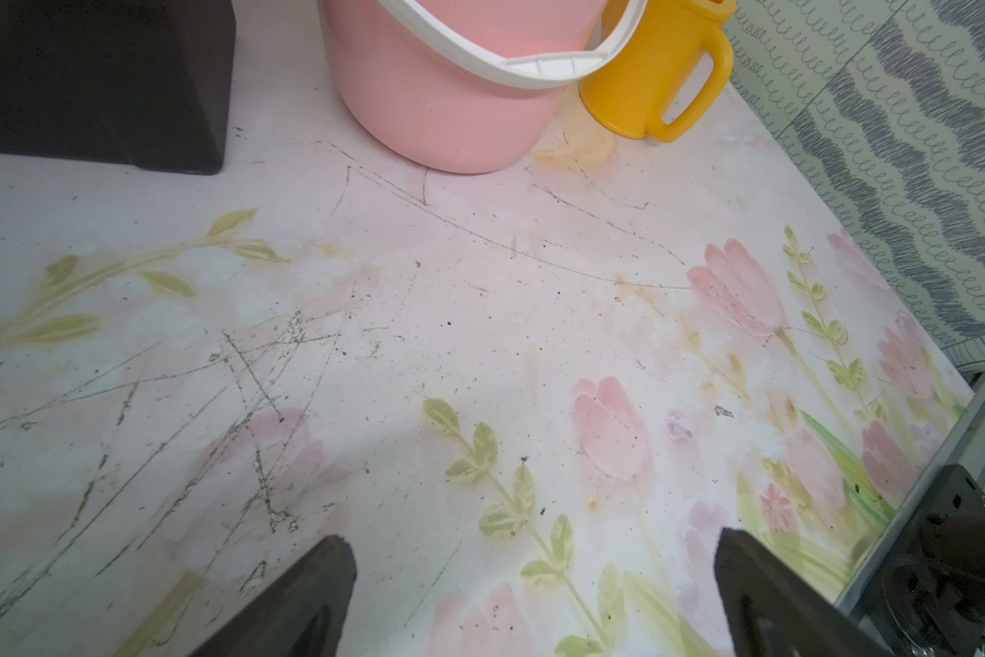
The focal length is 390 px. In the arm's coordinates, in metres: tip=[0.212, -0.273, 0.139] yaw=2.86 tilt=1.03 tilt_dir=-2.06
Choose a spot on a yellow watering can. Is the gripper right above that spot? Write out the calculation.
Yellow watering can: pixel (652, 77)
Going straight down, the gripper lands at: (457, 566)
Error right in the image ≈ 0.131 m
Error up in the image ≈ 0.365 m
Image right, in the arm's axes = (cos(yaw), sin(yaw)) = (cos(2.86), sin(2.86)) = (-0.961, 0.278)
Image up, in the arm's axes = (-sin(yaw), cos(yaw)) = (-0.278, -0.961)
Move = error right × image right + error up × image up = 0.131 × (-0.961, 0.278) + 0.365 × (-0.278, -0.961) = (-0.227, -0.314) m
Target = tip + move = (0.212, -0.273) + (-0.227, -0.314) = (-0.015, -0.587) m
Distance to move = √((-0.227)² + (-0.314)²) = 0.387 m
Lined up (within 0.02 m)? 0.387 ≥ 0.02, so no
